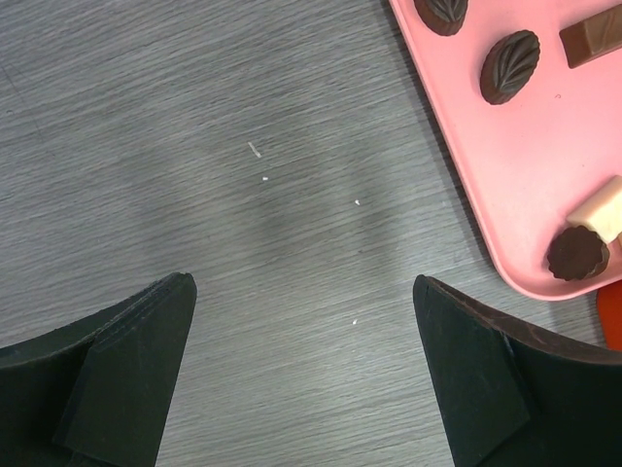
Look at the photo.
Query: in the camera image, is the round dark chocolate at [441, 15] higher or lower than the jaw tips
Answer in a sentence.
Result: In the camera image, the round dark chocolate at [441, 15] appears higher than the jaw tips.
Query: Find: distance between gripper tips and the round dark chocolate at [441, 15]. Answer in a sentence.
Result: The distance separating the round dark chocolate at [441, 15] from the fingertips is 154 mm.
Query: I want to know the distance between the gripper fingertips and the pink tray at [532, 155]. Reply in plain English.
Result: Straight-line range from the fingertips to the pink tray: 153 mm.
